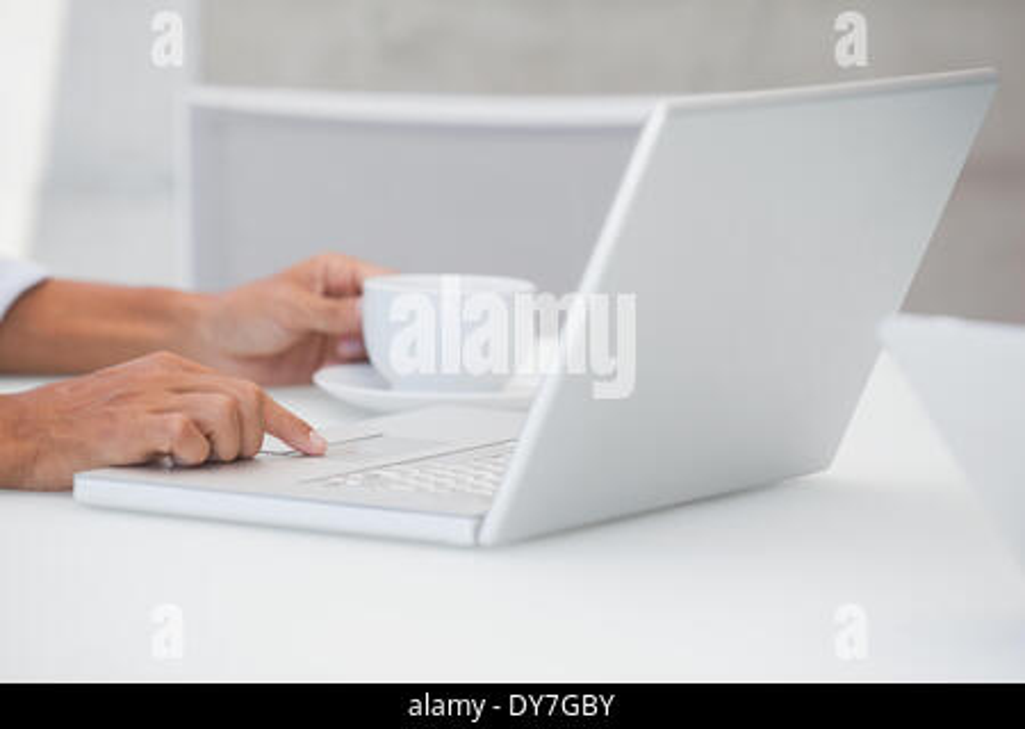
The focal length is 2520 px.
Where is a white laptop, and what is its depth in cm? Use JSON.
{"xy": [711, 331], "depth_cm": 125.6}
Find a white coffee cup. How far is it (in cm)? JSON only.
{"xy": [443, 329], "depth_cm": 157.1}
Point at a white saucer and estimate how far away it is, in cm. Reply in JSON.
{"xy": [408, 399], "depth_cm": 156.2}
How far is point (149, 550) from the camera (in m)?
1.240
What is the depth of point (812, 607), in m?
1.170
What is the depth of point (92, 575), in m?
1.202
